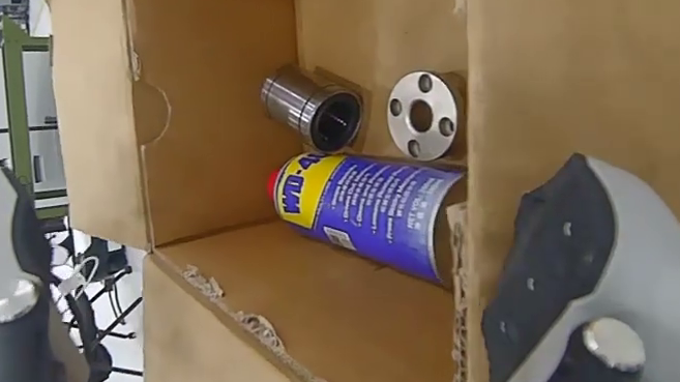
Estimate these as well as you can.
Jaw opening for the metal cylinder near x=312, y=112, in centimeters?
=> 4.1 centimeters.
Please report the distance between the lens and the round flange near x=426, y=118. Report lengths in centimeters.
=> 31.8 centimeters.
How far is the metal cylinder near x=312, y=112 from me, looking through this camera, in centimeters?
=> 36.0 centimeters.
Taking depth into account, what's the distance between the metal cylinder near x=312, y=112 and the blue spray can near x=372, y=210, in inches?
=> 3.8 inches.
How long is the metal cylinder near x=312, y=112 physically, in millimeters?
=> 85 millimeters.
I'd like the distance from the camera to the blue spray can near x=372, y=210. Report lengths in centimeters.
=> 29.5 centimeters.
